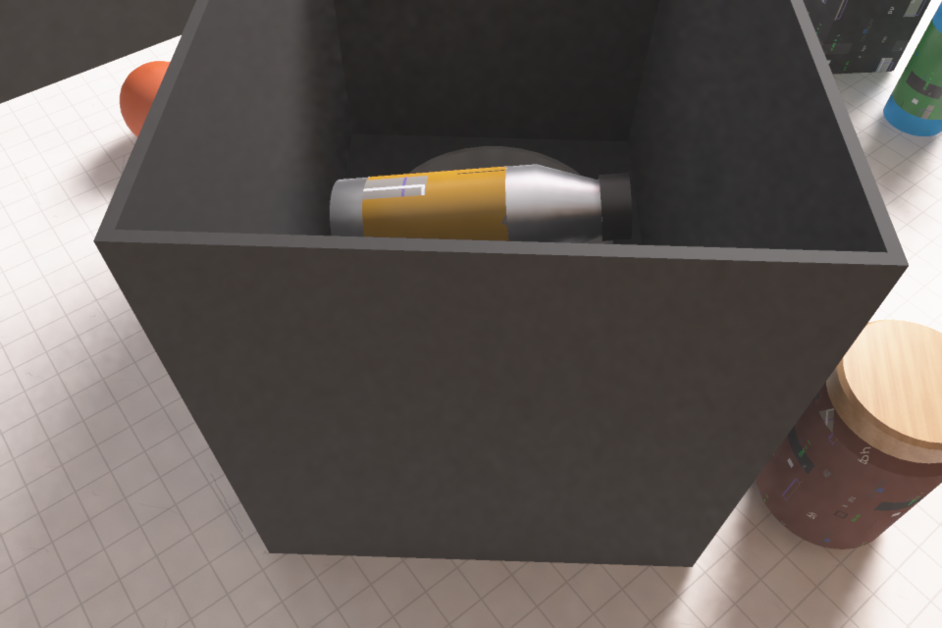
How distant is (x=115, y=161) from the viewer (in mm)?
527

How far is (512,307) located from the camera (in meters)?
0.208

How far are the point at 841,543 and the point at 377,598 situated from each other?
21.6 cm

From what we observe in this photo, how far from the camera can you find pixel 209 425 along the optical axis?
266 mm

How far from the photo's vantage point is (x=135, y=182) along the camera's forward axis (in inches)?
8.05

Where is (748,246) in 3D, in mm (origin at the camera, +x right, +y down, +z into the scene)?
(104, -25, 292)

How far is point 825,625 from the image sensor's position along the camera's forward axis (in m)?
0.351

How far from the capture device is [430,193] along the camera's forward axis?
343 mm

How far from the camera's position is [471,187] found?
34.1 centimetres

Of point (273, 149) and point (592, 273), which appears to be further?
point (273, 149)

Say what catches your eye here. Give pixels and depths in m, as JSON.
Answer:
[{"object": "bottle", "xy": [485, 205], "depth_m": 0.338}]

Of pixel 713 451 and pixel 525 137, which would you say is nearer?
pixel 713 451

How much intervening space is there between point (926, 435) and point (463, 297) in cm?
19.9

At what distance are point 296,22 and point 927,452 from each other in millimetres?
330

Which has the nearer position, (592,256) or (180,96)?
(592,256)

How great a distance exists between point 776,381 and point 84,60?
90.8 cm

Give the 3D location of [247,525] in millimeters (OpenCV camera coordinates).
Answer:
(-108, 102, 375)

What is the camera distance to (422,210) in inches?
13.46
